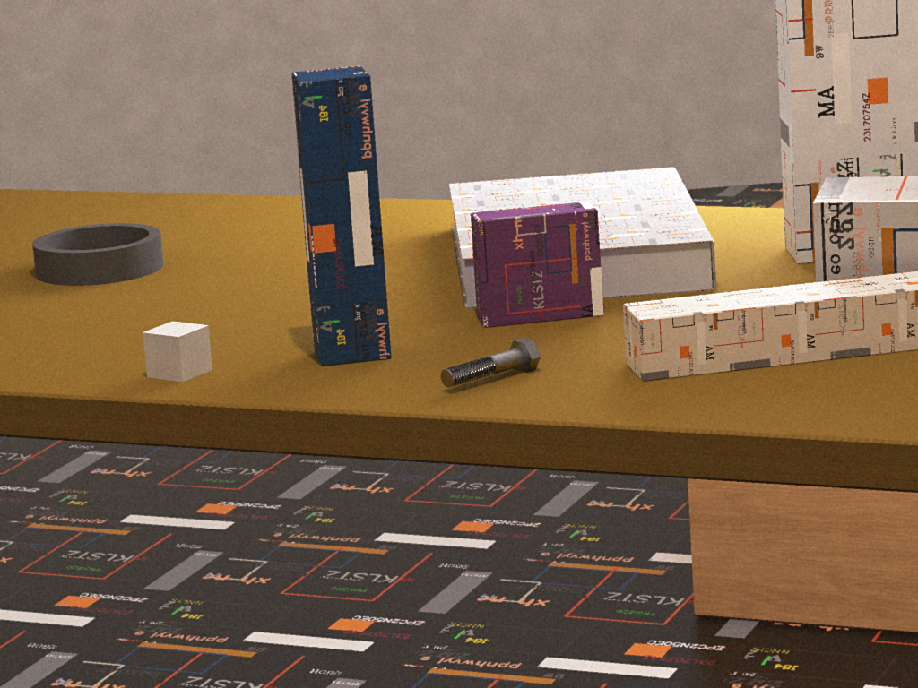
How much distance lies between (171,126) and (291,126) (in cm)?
21.2

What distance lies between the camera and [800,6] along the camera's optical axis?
6.808 ft

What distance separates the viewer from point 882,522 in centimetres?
329.2

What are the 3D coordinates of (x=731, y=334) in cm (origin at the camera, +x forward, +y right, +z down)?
(186.2, 16.4, -0.6)

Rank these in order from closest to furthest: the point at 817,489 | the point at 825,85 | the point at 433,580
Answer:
the point at 825,85 < the point at 817,489 < the point at 433,580

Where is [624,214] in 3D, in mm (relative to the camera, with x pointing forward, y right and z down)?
(2151, 115, -90)

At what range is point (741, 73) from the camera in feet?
18.088

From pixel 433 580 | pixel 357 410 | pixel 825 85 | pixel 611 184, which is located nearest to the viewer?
pixel 357 410

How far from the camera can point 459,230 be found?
2136 millimetres

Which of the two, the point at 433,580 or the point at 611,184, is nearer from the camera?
the point at 611,184

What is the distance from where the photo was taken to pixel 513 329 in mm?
2002

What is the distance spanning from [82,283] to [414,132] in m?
3.325

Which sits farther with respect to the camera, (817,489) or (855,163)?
(817,489)

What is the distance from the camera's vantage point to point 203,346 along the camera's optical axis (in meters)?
1.943

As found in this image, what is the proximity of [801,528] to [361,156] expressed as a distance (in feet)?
4.963

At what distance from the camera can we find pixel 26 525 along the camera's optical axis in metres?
3.895

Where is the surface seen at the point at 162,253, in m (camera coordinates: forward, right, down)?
(2.247, -0.215, -0.066)

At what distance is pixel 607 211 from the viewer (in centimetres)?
216.3

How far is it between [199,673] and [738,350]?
5.198ft

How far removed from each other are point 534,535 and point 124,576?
0.493m

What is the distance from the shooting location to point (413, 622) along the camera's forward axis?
3.455 meters

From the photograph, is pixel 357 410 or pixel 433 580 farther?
pixel 433 580

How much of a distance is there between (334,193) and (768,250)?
1.265 feet
